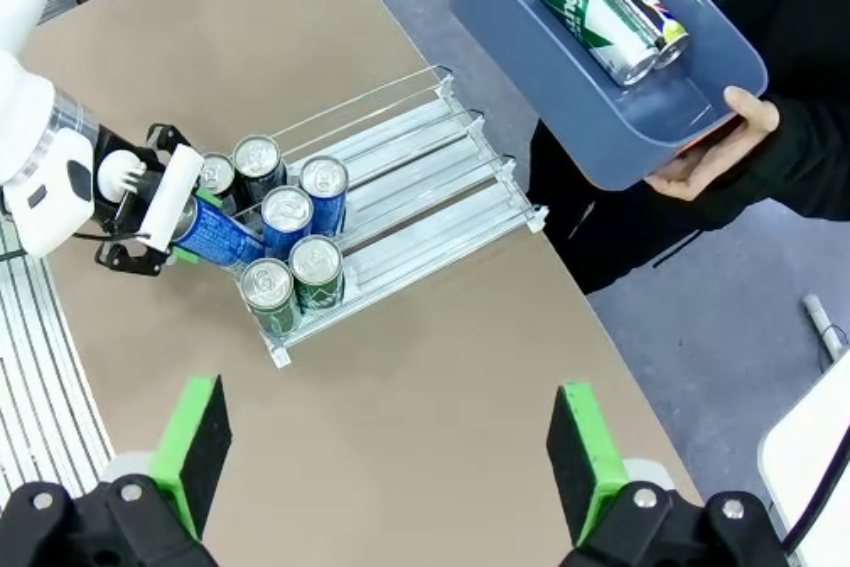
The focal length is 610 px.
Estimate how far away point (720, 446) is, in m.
1.544
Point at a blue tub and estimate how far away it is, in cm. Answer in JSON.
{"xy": [621, 134], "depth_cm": 44.0}
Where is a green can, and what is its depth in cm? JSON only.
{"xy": [613, 41], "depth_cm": 50.6}
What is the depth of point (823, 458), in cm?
65.4
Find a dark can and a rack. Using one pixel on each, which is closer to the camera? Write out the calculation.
Dark can: pixel (314, 257), depth: about 59.0 cm
Rack: pixel (434, 194), depth: about 77.4 cm
Depths: 59.0 < 77.4
Closer: dark can
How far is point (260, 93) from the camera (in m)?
0.828
